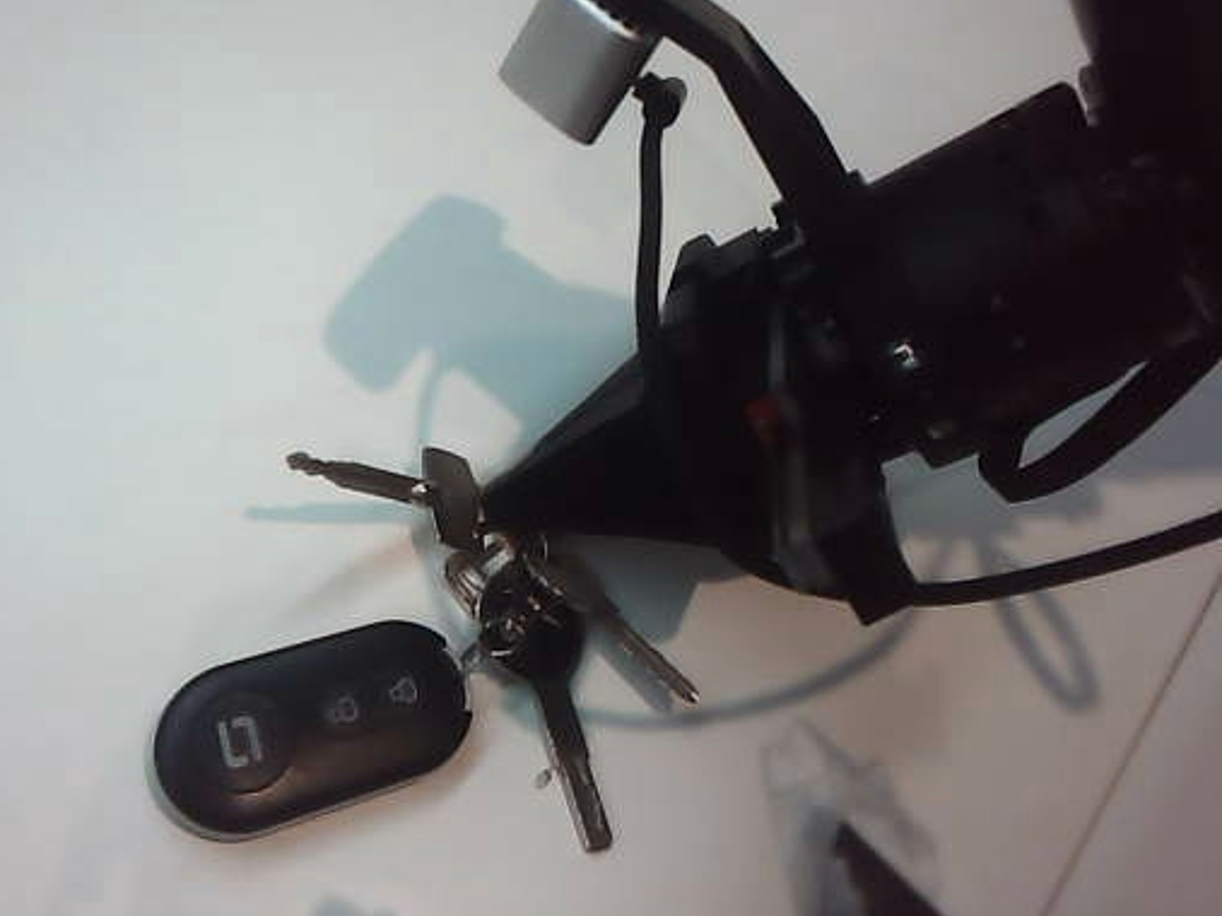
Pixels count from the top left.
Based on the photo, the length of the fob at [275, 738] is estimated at three inches.
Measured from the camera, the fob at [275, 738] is nine inches away.
